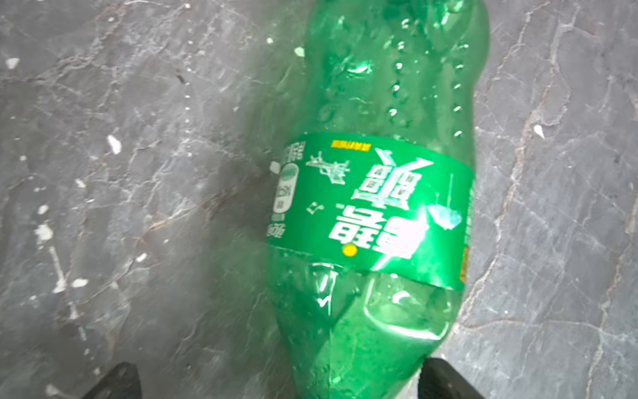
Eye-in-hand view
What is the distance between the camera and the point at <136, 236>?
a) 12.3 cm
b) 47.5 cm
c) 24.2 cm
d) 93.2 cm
a) 12.3 cm

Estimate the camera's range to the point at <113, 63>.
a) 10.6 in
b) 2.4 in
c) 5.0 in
c) 5.0 in

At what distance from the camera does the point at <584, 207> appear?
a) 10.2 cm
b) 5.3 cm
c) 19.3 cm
c) 19.3 cm

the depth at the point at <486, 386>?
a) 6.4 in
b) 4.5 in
a) 6.4 in

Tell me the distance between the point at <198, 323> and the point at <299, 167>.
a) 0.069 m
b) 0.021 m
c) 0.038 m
a) 0.069 m

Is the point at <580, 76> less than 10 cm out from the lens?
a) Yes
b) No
b) No

